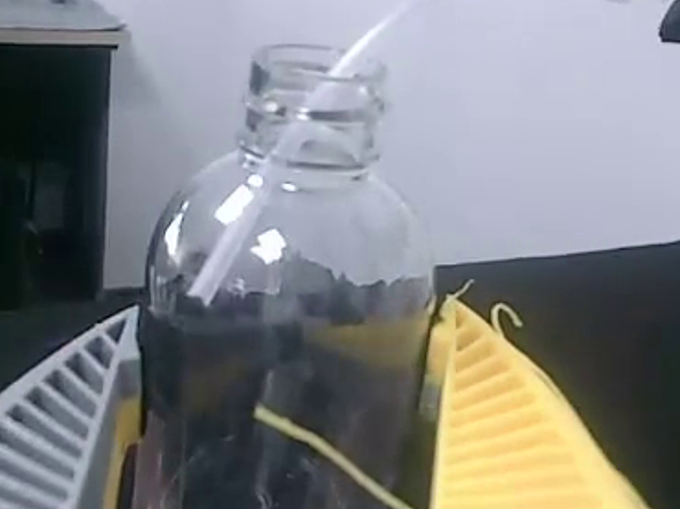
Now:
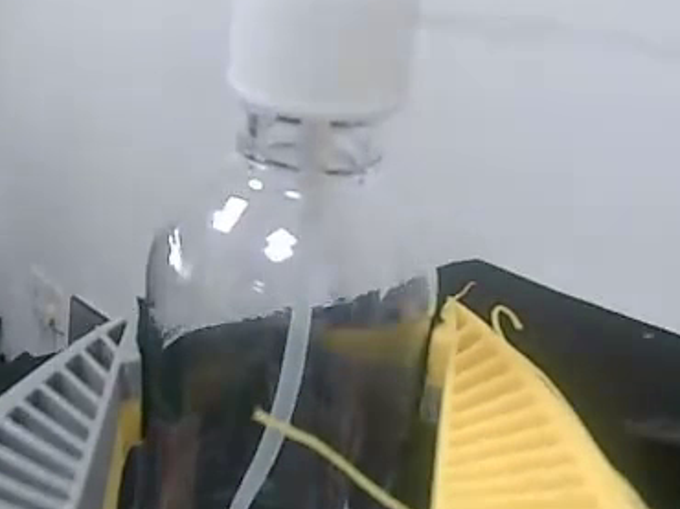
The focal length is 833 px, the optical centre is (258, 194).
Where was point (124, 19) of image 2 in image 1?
out of view
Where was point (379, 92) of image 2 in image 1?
moved
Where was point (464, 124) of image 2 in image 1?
out of view
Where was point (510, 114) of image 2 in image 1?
out of view
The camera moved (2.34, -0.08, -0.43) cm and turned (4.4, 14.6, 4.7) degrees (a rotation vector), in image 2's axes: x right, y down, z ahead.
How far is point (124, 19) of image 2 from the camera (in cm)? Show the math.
Same point in image 1: out of view, so can't triangulate
Depth by eye ≈ 134.7 cm
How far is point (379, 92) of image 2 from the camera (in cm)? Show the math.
Same point in image 1: it moved, so can't triangulate
Depth by eye ≈ 10.8 cm
